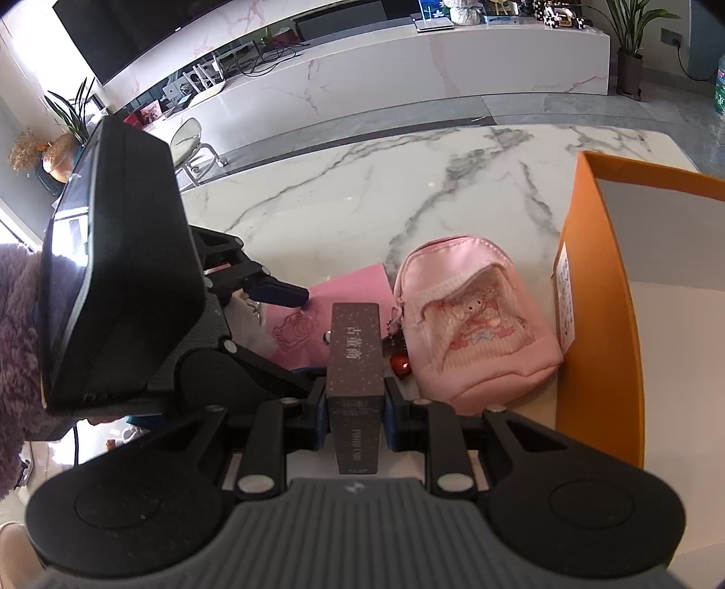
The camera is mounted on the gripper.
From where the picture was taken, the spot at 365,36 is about 1123 millimetres away.
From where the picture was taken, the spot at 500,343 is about 189 millimetres away.
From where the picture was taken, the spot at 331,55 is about 1080 millimetres away.
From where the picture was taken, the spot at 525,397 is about 200 millimetres away.
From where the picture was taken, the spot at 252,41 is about 1214 millimetres away.
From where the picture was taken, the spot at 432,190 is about 326 millimetres away.
